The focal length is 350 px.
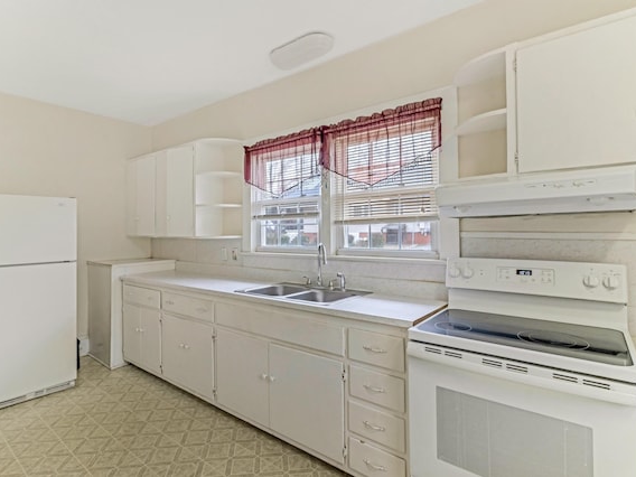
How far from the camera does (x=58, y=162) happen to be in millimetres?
3481

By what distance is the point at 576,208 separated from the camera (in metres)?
1.60

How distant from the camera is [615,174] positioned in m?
1.27

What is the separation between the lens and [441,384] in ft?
4.89

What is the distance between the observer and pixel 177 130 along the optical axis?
3.90 meters

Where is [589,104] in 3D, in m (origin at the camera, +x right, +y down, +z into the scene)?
(1.11, -0.55, 1.47)

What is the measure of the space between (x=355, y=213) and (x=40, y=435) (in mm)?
2610

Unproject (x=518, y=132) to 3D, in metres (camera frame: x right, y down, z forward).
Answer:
(0.92, -0.48, 1.63)

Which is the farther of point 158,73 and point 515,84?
point 158,73

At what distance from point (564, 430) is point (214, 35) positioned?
107 inches

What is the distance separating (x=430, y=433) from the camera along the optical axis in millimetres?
1530

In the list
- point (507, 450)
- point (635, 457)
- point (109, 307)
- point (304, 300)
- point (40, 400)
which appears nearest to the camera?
point (635, 457)

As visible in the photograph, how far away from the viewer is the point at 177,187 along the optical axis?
340cm

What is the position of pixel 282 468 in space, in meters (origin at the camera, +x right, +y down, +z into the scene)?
(-0.20, 1.30, 1.98)

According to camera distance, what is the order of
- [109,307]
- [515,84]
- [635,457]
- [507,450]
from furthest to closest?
[109,307], [515,84], [507,450], [635,457]

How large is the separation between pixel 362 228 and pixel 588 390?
1.59 meters

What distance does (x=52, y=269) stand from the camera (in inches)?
111

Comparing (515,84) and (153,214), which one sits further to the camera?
(153,214)

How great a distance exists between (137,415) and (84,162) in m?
2.66

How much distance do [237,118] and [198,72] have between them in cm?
56

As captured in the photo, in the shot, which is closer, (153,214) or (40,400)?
(40,400)

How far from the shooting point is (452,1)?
2.00 m

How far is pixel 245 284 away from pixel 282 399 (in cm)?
99
